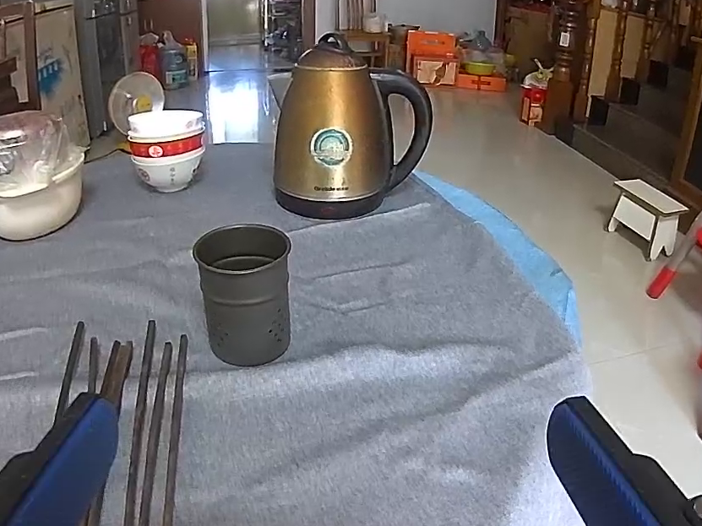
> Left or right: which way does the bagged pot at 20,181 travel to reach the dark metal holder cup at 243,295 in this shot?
right
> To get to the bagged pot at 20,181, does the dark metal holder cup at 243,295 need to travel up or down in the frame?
up
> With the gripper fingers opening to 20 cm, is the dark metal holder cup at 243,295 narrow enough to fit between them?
yes
